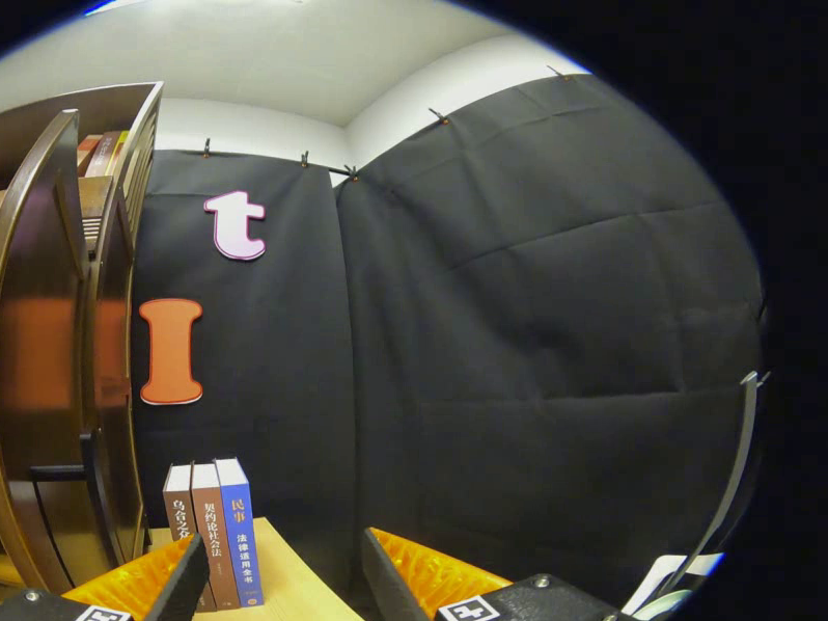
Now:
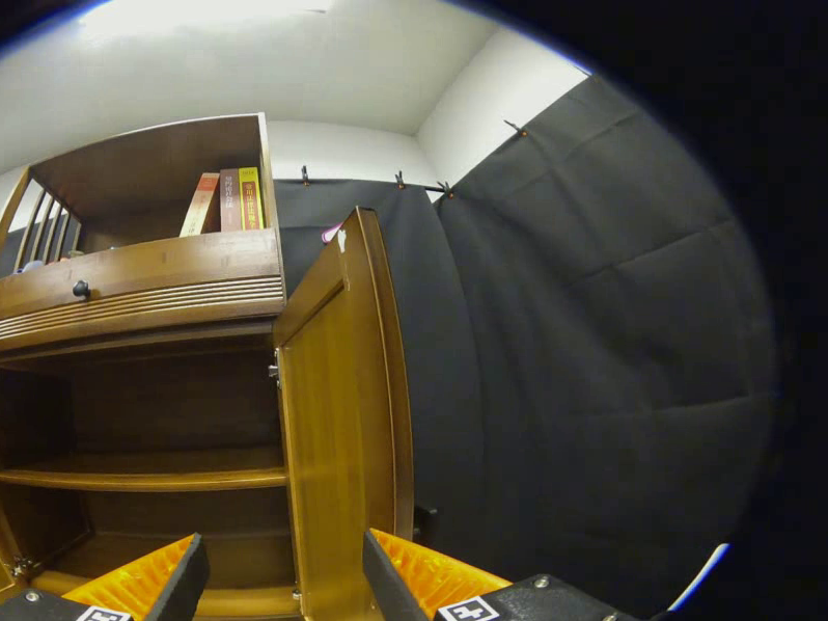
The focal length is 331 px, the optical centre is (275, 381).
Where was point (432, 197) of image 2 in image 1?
[334, 180]
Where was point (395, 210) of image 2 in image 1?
[289, 187]
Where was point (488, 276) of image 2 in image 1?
[374, 257]
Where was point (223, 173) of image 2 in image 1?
[106, 135]
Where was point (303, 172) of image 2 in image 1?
[206, 145]
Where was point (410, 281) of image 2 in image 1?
[288, 256]
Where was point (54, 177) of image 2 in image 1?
out of view
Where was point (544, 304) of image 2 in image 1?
[429, 284]
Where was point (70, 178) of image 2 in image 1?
out of view
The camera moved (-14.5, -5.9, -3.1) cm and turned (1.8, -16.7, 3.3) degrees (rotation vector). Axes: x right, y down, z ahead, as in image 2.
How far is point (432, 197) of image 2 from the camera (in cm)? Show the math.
Same point in image 1: (334, 180)
Lens distortion: too large to triangulate
Depth ≈ 109.7 cm
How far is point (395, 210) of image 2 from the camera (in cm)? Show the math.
Same point in image 1: (289, 187)
Lens distortion: too large to triangulate
Depth ≈ 103.7 cm
